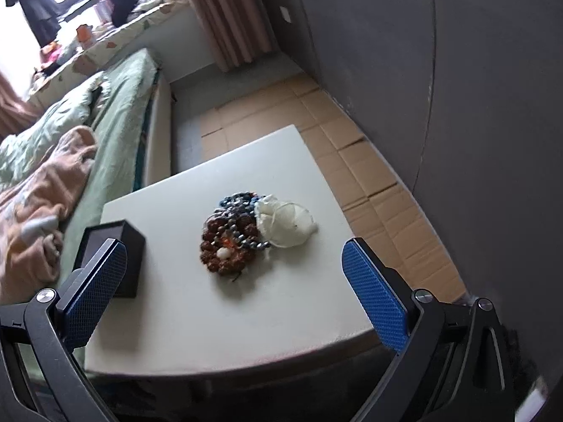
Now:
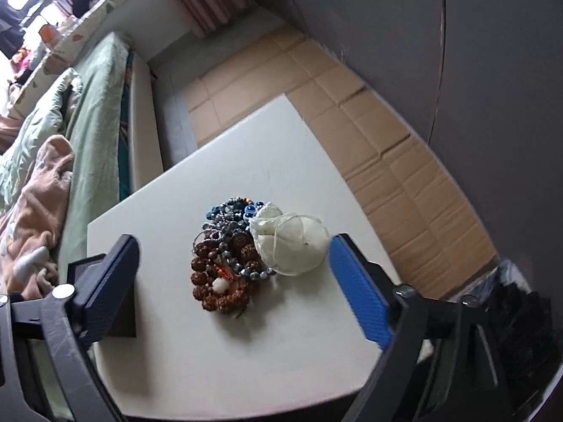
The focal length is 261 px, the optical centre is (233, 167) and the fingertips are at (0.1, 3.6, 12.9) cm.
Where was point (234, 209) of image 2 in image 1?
[243, 199]
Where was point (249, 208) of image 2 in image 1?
[255, 199]
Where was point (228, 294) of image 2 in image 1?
[229, 260]
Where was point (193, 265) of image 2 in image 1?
[203, 236]
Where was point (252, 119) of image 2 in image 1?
[266, 139]
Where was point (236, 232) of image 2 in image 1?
[243, 214]
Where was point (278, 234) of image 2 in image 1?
[276, 215]
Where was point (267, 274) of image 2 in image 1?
[263, 245]
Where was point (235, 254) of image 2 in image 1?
[240, 229]
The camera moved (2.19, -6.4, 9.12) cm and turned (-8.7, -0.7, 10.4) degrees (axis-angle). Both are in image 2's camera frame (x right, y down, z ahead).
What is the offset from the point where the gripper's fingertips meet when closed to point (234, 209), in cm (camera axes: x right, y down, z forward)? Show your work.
Same point in image 1: (243, 199)
Lens distortion: small
With the camera's turn undone = (243, 199) rotated by (8.7, 0.7, -10.4) degrees = (248, 157)
Shift in y = 157 - 209 = -52 px
Pixels from centre = 157 - 167 = -10 px
Depth = (focal length * move down - pixels from centre * move ahead) / shift = (261 * (-6.4) - (-10) * 9.12) / (-52) = (-1670.4 - (-91.2)) / (-52) = -1579.2 / (-52) = 30.4 cm
Right of the camera = (x - centre x) * depth / focal length = (234 - 233) * 30.4 / 261 = 0.1 cm
Down from the camera = (y - centre y) * depth / focal length = (209 - 167) * 30.4 / 261 = 4.9 cm
Offset = (right, down, depth) - fingertips = (0.1, 4.9, 30.4) - (0.1, 3.6, 12.9) = (0.0, 1.3, 17.5) cm
Between the fingers? no
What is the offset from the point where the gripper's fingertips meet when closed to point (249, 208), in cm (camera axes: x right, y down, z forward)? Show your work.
Same point in image 1: (255, 199)
Lens distortion: small
With the camera's turn undone = (255, 199) rotated by (8.7, 0.7, -10.4) degrees = (260, 155)
Shift in y = 155 - 208 = -53 px
Pixels from centre = 155 - 167 = -12 px
Depth = (focal length * move down - pixels from centre * move ahead) / shift = (261 * (-6.4) - (-12) * 9.12) / (-53) = (-1670.4 - (-109.44)) / (-53) = -1560.96 / (-53) = 29.5 cm
Right of the camera = (x - centre x) * depth / focal length = (249 - 233) * 29.5 / 261 = 1.8 cm
Down from the camera = (y - centre y) * depth / focal length = (208 - 167) * 29.5 / 261 = 4.6 cm
Offset = (right, down, depth) - fingertips = (1.8, 4.6, 29.5) - (0.1, 3.6, 12.9) = (1.7, 1.0, 16.6) cm
Between the fingers? no
